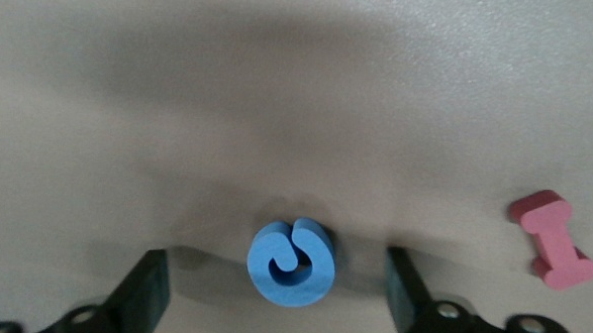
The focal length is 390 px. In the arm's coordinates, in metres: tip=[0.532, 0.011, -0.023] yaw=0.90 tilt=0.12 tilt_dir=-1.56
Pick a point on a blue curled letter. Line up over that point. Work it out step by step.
Blue curled letter: at (291, 262)
Going straight down, the gripper lands at: (276, 256)
Gap right in the picture ~ 0.009 m
Gap up in the picture ~ 0.010 m
Picture right, in the arm's axes = (cos(yaw), sin(yaw)) = (cos(0.90), sin(0.90)) = (0.622, 0.783)
Picture up, in the arm's axes = (-sin(yaw), cos(yaw)) = (-0.783, 0.622)
Move = gap right * picture right + gap up * picture up = 0.009 * (0.622, 0.783) + 0.010 * (-0.783, 0.622) = (-0.002, 0.013) m
New position = tip + move = (0.532, 0.011) + (-0.002, 0.013) = (0.530, 0.024) m
Distance to move = sqrt((-0.002)**2 + 0.013**2) = 0.013 m
Already lined up (within 0.02 m)? 0.013 < 0.02, so yes
